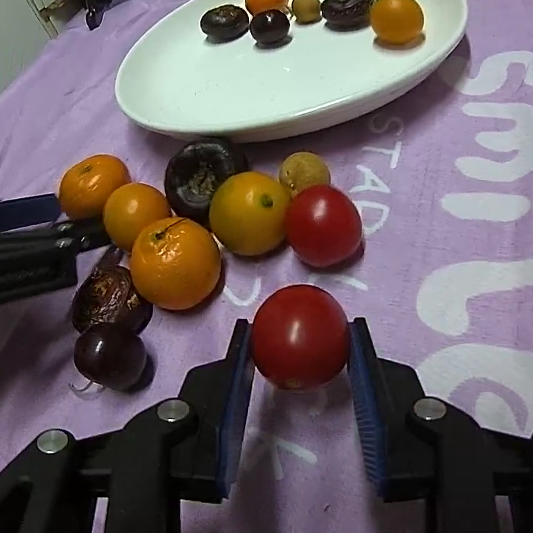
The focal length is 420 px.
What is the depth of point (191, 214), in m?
0.193
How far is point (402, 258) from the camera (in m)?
0.169
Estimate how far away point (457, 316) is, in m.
0.147
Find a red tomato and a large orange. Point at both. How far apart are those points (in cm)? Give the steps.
Red tomato: at (299, 339), depth ≈ 10.3 cm
Large orange: at (175, 265), depth ≈ 15.8 cm
Difference in the image plane ≈ 5.1 cm
Depth difference = 15.8 − 10.3 = 5.5 cm
Total distance = √(difference in the image plane² + depth difference²) = √(5.1² + 5.5²) = 7.5 cm
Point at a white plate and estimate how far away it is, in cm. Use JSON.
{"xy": [179, 83], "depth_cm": 29.2}
